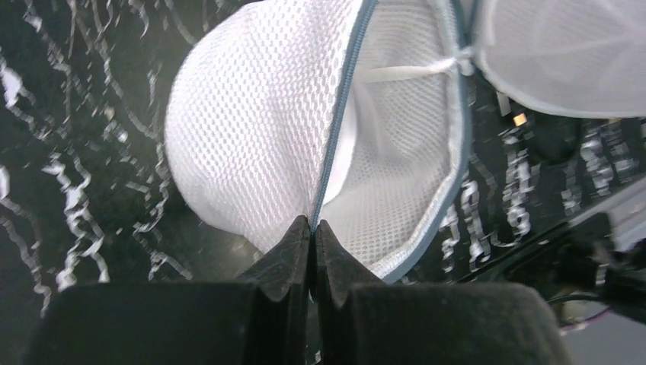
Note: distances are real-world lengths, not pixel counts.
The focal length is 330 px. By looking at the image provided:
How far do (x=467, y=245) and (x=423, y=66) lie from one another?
0.280 meters

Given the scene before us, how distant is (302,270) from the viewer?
8.8 cm

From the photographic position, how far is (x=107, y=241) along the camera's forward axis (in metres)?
0.281

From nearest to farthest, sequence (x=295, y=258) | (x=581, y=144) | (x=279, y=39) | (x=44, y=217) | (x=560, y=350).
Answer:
(x=560, y=350) → (x=295, y=258) → (x=279, y=39) → (x=44, y=217) → (x=581, y=144)

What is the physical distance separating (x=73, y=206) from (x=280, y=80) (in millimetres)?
233

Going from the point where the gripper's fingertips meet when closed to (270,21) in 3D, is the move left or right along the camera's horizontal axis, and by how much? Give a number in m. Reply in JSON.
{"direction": "left", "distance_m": 0.019}

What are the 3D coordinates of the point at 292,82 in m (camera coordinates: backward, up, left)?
(-0.144, 0.045, 0.011)

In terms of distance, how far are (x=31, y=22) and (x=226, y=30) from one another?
0.206 meters

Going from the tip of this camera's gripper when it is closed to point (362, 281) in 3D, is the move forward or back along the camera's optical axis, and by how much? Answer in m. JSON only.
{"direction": "back", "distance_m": 0.070}

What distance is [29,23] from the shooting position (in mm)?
255

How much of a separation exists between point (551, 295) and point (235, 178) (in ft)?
1.591

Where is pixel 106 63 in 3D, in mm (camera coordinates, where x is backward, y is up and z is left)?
(-273, 103, 177)

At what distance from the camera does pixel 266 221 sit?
167 millimetres

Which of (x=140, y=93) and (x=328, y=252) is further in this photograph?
(x=140, y=93)

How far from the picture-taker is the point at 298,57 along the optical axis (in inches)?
5.56

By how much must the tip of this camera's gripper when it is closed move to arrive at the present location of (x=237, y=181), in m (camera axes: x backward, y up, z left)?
(-0.022, 0.020, 0.039)

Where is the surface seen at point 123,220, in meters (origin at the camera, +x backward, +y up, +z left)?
(-0.284, -0.030, 0.169)

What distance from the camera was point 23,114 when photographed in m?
0.257

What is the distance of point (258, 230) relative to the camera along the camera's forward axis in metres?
0.174

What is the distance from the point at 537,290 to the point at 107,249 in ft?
1.668

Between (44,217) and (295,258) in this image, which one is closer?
(295,258)

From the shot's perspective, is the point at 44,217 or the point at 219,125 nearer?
the point at 219,125

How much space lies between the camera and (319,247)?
0.349 feet

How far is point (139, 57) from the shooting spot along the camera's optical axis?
28.0 centimetres

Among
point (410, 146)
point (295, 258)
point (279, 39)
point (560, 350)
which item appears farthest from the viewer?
point (410, 146)

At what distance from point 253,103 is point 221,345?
0.465 ft

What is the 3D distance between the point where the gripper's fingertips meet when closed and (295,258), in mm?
54
